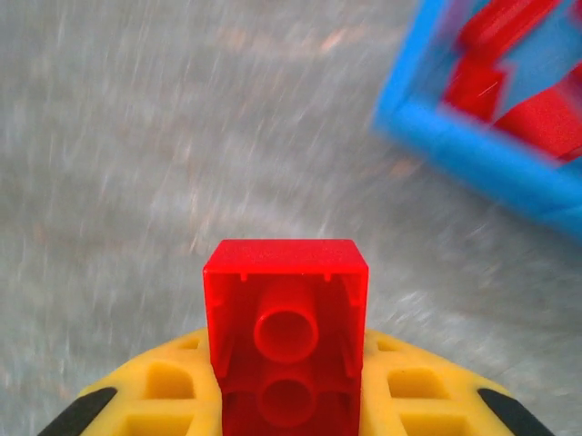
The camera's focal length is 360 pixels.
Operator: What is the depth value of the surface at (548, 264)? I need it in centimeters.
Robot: 22 cm from the camera.
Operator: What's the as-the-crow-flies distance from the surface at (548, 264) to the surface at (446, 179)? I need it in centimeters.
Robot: It's about 8 cm.
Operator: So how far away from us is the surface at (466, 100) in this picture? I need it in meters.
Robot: I'd estimate 0.22 m.
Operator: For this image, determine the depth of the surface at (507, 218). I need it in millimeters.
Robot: 227 mm or so.
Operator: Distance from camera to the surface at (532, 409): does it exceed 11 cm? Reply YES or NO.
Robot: YES.
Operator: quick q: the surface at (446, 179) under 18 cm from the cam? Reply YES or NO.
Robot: NO.
